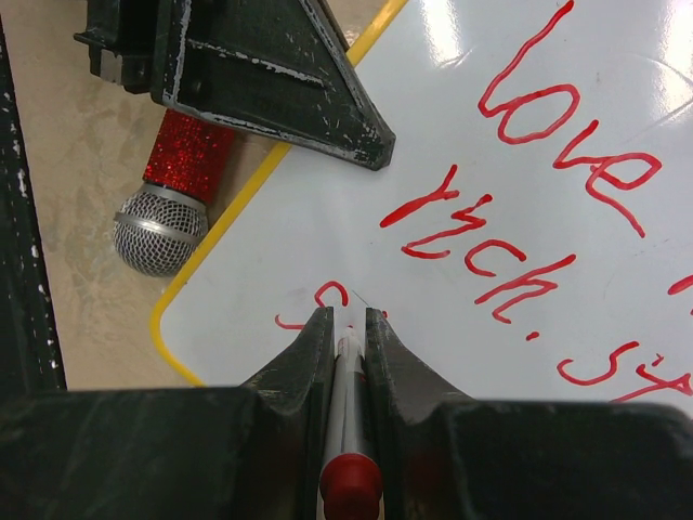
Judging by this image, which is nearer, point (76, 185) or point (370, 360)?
point (370, 360)

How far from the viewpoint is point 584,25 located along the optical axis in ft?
0.426

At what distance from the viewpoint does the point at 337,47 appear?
0.137 metres

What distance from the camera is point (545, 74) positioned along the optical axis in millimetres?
136

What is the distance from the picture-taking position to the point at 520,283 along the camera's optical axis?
160 mm

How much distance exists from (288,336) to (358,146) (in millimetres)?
90

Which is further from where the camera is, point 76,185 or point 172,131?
point 76,185

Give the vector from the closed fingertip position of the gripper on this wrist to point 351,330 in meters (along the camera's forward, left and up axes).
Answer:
(0.033, 0.000, -0.009)

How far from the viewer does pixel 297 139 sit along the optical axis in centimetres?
14.8

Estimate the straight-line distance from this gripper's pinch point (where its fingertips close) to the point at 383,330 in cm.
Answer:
2.6

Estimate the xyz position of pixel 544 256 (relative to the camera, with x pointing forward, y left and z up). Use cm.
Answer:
(15.5, -6.9, 0.4)

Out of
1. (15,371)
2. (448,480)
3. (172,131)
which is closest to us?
(448,480)

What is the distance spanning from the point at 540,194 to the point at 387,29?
77 millimetres

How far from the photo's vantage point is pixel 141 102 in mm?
277

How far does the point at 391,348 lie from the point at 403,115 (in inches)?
3.30

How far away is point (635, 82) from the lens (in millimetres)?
132

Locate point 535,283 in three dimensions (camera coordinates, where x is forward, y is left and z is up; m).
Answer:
(0.159, -0.068, -0.006)

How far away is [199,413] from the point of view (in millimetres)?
33

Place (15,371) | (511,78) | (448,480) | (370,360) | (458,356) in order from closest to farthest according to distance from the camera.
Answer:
(448,480), (370,360), (511,78), (458,356), (15,371)

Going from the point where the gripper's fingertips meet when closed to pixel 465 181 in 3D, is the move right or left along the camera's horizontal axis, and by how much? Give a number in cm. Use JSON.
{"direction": "right", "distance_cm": 4.1}

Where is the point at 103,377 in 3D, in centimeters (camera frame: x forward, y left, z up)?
(26.5, 15.8, -7.0)

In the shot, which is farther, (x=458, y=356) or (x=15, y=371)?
(x=15, y=371)

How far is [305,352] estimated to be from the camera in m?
0.104

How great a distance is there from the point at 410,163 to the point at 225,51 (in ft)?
0.234

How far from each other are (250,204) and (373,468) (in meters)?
0.125

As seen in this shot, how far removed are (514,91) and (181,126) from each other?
17.4 centimetres

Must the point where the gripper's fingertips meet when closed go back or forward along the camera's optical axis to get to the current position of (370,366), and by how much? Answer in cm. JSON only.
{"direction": "back", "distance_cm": 4.7}
